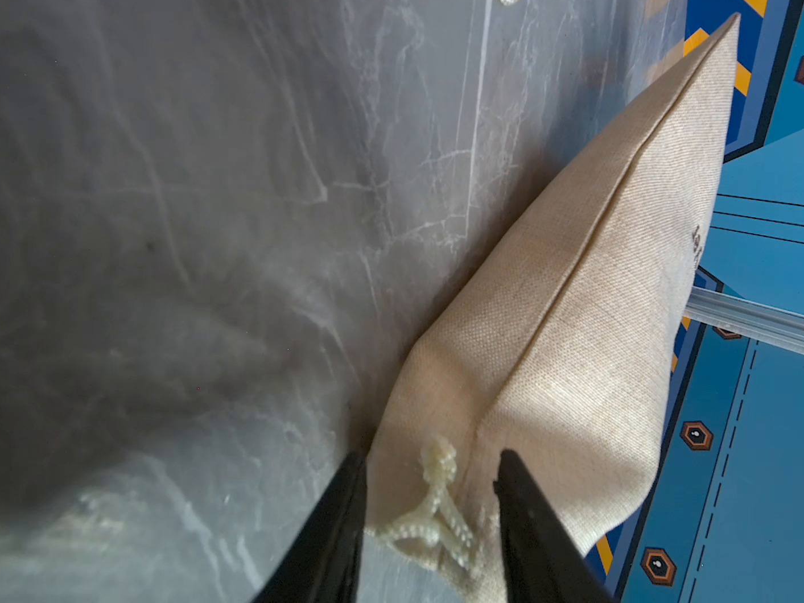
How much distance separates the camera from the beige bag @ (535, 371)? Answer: roughly 5.1 inches
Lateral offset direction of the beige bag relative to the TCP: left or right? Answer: right
